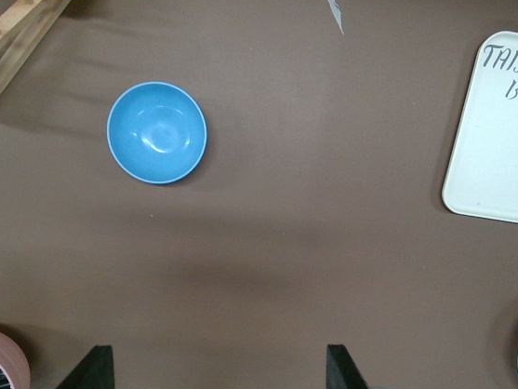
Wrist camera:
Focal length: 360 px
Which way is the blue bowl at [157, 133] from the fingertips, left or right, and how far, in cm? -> 11.6 cm left
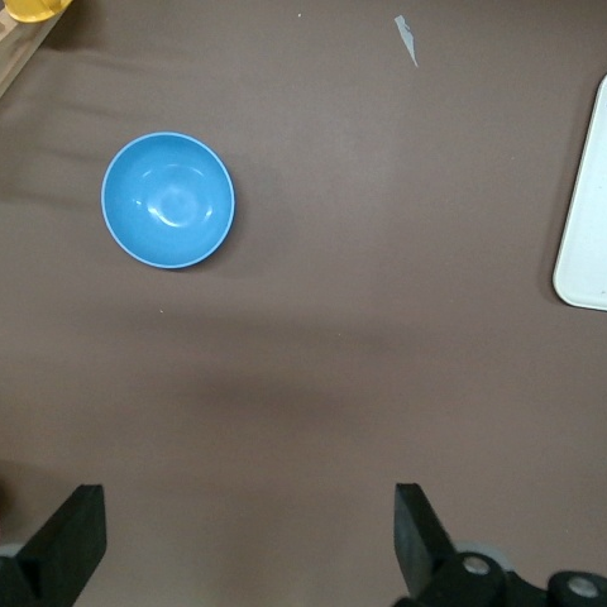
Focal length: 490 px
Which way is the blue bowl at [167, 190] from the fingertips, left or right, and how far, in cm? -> 11.5 cm left
